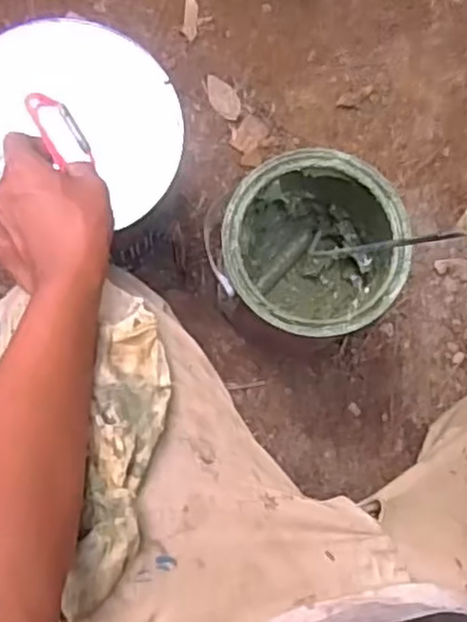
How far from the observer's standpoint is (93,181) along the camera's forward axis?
55.0cm

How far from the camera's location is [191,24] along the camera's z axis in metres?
0.850

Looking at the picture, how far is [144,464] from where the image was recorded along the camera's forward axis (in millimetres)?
475

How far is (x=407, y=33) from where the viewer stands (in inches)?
33.69

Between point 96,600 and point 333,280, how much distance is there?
453 mm

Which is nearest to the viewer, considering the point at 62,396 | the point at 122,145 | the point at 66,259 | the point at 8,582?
the point at 8,582

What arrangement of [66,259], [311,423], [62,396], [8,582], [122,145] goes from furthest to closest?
1. [311,423]
2. [122,145]
3. [66,259]
4. [62,396]
5. [8,582]

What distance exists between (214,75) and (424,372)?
0.415 metres

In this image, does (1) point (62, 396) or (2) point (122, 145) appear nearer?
(1) point (62, 396)

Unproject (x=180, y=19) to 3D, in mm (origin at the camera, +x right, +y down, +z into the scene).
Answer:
(-59, -332, 850)

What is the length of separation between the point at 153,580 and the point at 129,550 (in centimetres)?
3.2

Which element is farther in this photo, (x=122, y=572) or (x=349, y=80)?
(x=349, y=80)

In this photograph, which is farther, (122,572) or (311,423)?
(311,423)

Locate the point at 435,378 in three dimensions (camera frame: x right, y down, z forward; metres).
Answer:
(0.230, 0.077, 0.817)

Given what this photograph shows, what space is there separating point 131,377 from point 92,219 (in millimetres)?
116

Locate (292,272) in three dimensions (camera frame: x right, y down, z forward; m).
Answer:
(0.064, -0.041, 0.796)

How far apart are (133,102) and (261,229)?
208 mm

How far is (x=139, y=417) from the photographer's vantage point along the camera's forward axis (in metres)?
0.489

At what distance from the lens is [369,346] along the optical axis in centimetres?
81.4

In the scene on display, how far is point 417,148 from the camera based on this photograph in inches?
33.26

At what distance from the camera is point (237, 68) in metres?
0.849

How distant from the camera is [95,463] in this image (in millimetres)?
457

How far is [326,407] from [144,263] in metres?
0.254
